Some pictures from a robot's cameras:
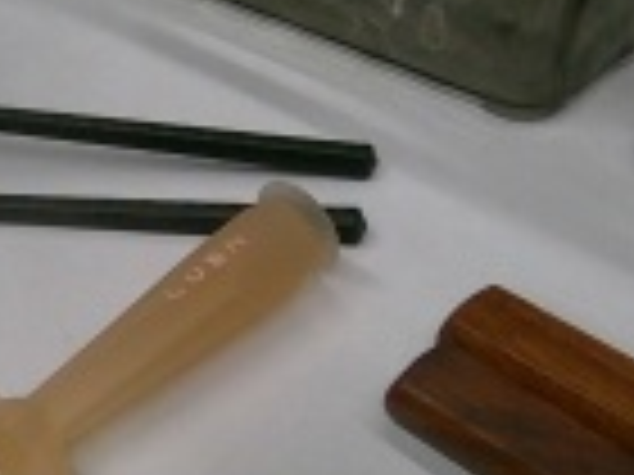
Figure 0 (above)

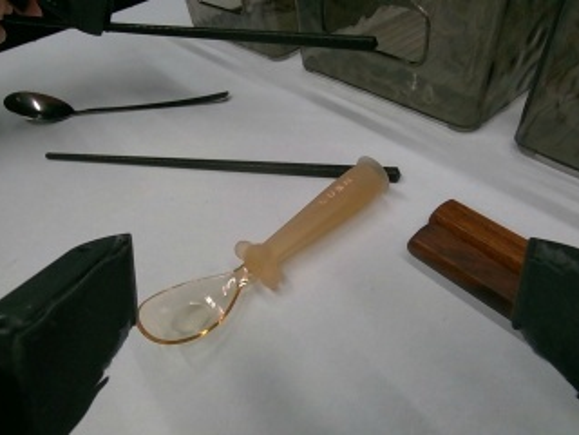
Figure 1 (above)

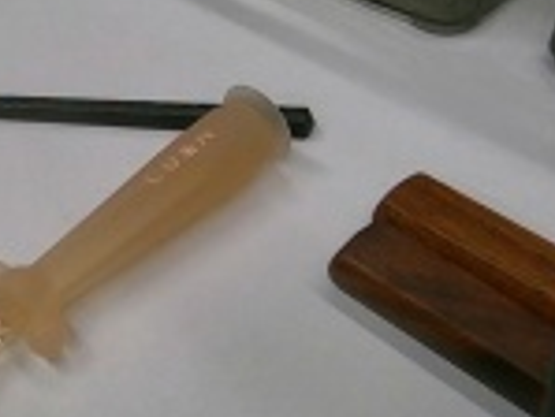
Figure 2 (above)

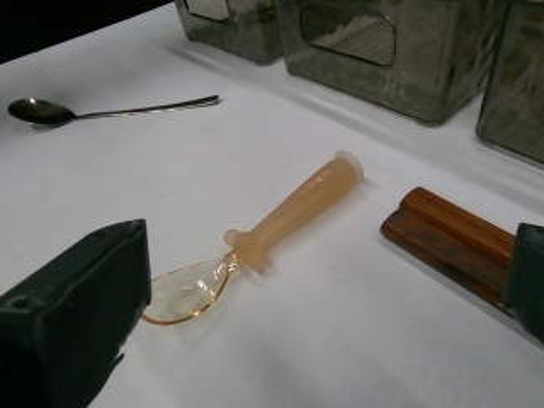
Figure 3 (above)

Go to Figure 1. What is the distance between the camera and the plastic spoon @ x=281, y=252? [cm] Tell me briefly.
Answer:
I'd estimate 17.6 cm.
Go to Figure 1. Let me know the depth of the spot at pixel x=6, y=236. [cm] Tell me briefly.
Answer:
Estimated at 22.2 cm.
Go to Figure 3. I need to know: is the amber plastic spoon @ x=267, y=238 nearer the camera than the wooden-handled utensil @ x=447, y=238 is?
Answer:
No.
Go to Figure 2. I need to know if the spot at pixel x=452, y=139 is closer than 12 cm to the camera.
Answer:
No.
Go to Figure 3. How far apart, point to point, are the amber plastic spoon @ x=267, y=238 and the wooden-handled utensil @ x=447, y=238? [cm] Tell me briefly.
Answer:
Looks like 8.2 cm.
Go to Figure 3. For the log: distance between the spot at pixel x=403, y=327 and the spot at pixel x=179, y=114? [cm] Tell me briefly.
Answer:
23.3 cm or so.
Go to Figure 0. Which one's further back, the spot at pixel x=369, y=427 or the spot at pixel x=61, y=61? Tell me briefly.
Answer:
The spot at pixel x=61, y=61, it's more distant.
